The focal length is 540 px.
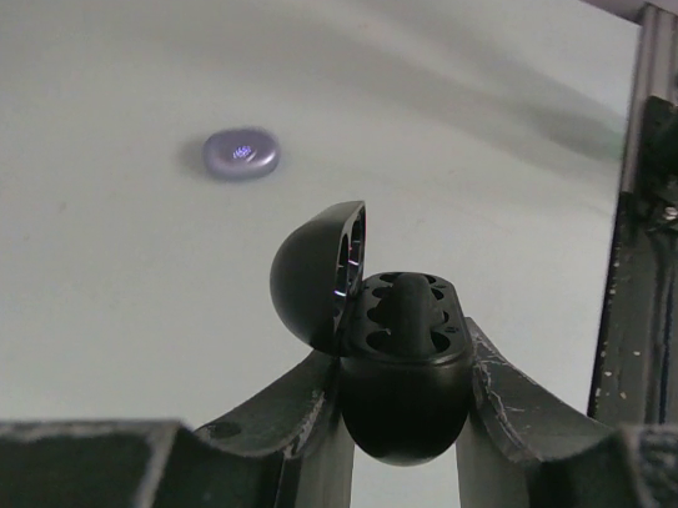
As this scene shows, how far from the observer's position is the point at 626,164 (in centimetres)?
56.1

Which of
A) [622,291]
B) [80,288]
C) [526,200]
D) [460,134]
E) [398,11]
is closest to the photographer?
[80,288]

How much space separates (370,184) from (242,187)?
115 mm

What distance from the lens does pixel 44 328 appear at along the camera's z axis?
411mm

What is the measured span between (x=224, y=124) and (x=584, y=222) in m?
0.364

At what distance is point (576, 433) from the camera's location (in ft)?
0.224

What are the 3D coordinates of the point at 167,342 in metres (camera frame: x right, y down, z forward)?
(-0.123, 0.065, 0.414)

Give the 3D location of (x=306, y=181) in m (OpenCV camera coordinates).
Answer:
(-0.028, -0.066, 0.501)

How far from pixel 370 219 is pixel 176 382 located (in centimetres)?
20.8

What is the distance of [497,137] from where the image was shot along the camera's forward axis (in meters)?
0.558

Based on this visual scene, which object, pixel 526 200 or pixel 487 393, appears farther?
pixel 526 200

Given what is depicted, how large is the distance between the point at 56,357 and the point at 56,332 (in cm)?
1.9

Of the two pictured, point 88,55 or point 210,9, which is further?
point 210,9

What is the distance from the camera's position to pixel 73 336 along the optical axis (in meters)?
0.410

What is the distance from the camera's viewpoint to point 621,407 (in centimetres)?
41.6

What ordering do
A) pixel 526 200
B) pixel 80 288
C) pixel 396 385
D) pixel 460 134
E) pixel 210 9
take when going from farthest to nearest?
1. pixel 210 9
2. pixel 460 134
3. pixel 526 200
4. pixel 80 288
5. pixel 396 385

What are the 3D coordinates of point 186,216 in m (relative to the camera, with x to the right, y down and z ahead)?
(-0.124, -0.031, 0.470)

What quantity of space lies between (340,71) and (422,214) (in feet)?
0.632

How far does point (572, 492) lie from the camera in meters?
0.041

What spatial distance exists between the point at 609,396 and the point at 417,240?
21.2 centimetres

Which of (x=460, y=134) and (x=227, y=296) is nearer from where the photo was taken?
(x=227, y=296)

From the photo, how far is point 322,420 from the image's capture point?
0.083 m

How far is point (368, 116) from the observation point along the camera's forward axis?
0.551 metres
